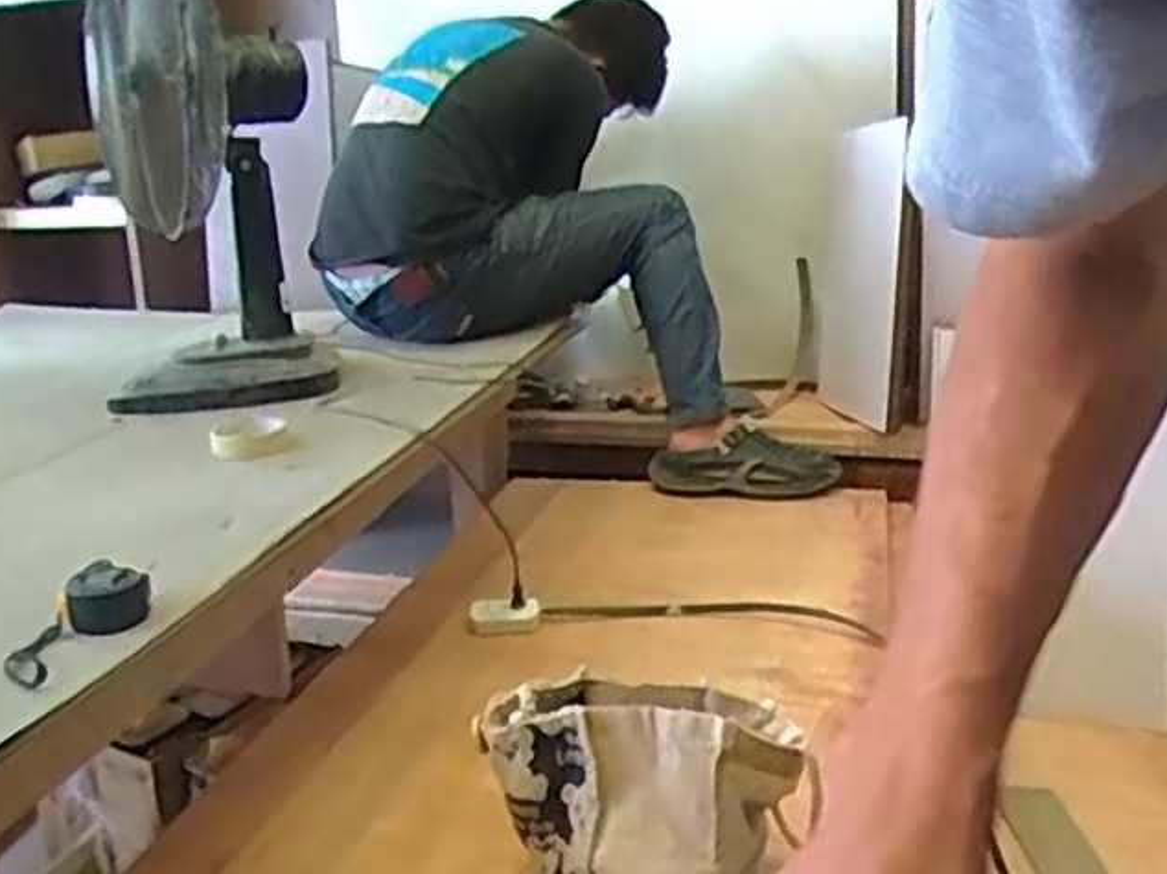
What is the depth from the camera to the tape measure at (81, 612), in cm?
76.5
